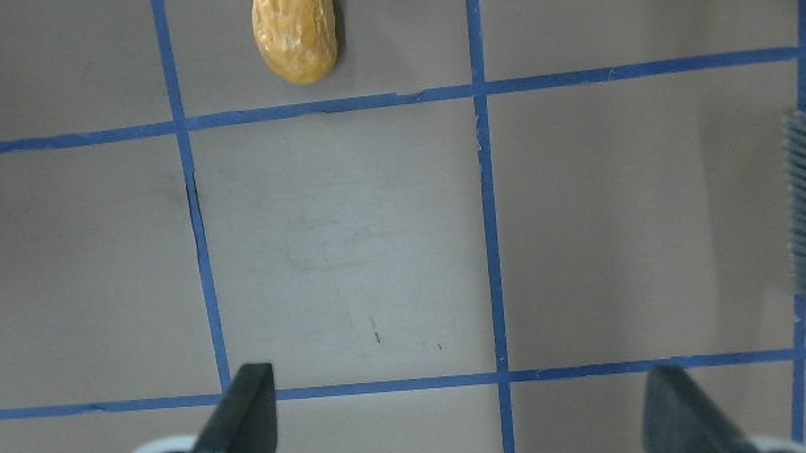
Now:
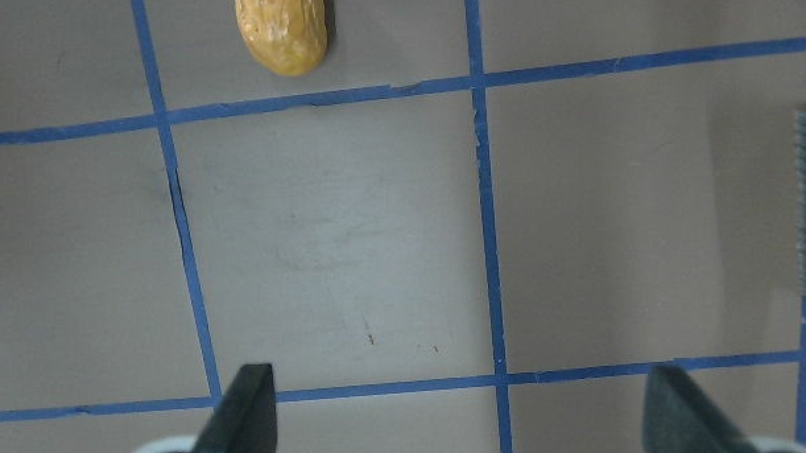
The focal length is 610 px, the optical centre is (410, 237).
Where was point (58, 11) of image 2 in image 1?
[85, 24]
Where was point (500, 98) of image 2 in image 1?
[501, 105]
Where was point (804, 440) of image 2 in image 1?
[800, 439]
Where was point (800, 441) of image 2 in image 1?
[797, 440]
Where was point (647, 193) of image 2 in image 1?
[642, 195]
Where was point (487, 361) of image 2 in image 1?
[489, 359]
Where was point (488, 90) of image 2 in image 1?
[489, 97]
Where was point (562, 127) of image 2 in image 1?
[560, 132]
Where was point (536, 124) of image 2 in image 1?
[535, 130]
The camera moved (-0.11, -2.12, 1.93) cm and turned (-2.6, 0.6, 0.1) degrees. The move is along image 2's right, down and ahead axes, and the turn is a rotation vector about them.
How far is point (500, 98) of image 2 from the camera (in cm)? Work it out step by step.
Match in image 1: (501, 105)
Lens distortion: small
Corrected for the turn = (501, 105) rotated by (2.6, -0.6, -0.1) degrees = (495, 76)
Parallax in y = 76 - 98 = -22 px
Pixels from centre = 76 - 237 = -161 px
Depth = (focal length · move down - pixels from centre · move ahead) / parallax = (610 · (-2.12) - (-161) · 1.93) / (-22) = (-1293.2 - (-310.73)) / (-22) = -982.47 / (-22) = 44.7 cm
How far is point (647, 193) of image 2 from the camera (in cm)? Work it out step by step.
Match in image 1: (642, 195)
Lens distortion: small
Corrected for the turn = (642, 195) rotated by (2.6, -0.6, -0.1) degrees = (636, 167)
Parallax in y = 167 - 193 = -26 px
Pixels from centre = 167 - 237 = -70 px
Depth = (focal length · move down - pixels from centre · move ahead) / parallax = (610 · (-2.12) - (-70) · 1.93) / (-26) = (-1293.2 - (-135.1)) / (-26) = -1158.1 / (-26) = 44.5 cm
